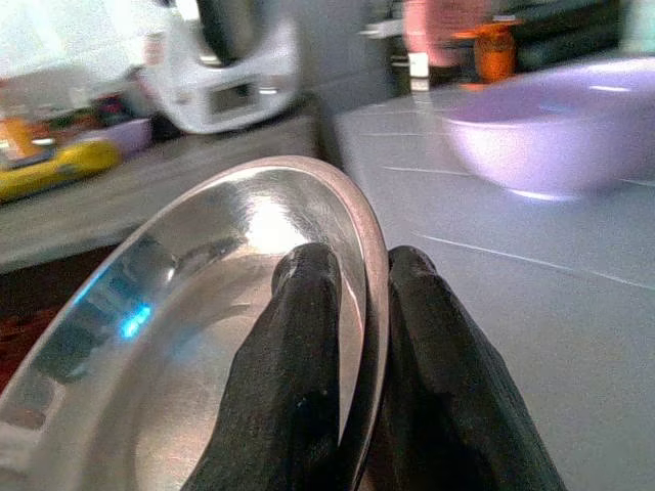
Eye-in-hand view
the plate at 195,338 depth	180 mm
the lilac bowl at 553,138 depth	213 mm
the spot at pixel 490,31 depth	604 mm
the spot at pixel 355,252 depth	103 mm
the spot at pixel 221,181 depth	175 mm
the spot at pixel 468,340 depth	67 mm
